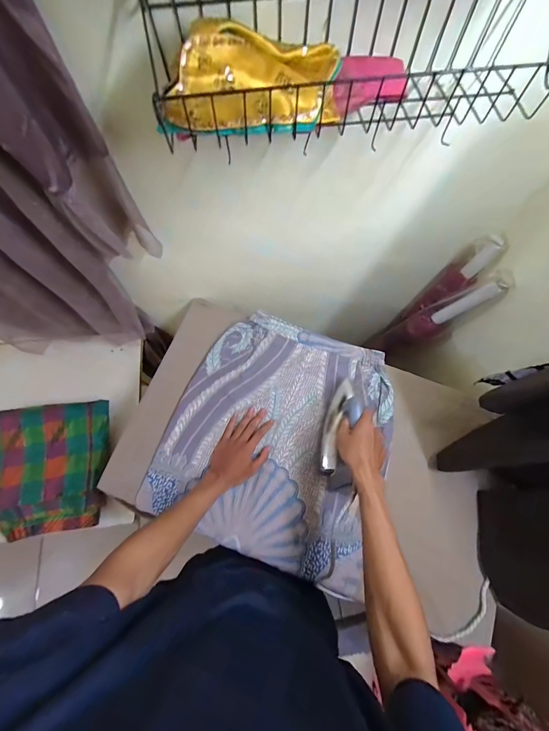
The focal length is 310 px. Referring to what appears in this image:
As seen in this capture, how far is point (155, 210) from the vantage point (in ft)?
1.68

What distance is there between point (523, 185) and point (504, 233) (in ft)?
0.30

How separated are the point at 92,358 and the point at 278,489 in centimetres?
62.5

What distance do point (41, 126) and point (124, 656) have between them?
55.9cm

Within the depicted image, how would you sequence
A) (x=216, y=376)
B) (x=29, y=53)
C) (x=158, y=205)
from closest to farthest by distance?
(x=29, y=53) → (x=158, y=205) → (x=216, y=376)

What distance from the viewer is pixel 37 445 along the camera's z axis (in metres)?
0.70

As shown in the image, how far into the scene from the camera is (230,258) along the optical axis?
0.71 meters

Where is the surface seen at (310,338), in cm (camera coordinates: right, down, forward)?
(8.4, -6.3, 73.3)

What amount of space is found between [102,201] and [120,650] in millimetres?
557

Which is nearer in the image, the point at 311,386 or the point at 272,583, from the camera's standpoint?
the point at 272,583

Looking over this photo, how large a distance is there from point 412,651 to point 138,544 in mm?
335

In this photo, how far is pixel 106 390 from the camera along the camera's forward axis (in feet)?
3.05

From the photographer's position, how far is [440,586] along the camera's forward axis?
1.983ft

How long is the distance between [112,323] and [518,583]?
98.7cm

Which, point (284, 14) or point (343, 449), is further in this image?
point (343, 449)

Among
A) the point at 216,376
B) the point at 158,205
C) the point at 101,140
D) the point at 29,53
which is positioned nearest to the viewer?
the point at 29,53

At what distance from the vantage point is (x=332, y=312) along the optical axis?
2.861ft

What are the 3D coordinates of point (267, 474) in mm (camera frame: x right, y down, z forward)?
(-14, 220, 628)

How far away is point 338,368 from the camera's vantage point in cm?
70.4

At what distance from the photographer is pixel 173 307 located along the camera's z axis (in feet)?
2.67

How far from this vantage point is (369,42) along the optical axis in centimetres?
35.1

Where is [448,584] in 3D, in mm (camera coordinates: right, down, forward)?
(335, 423, 599)

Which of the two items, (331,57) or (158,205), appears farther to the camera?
(158,205)
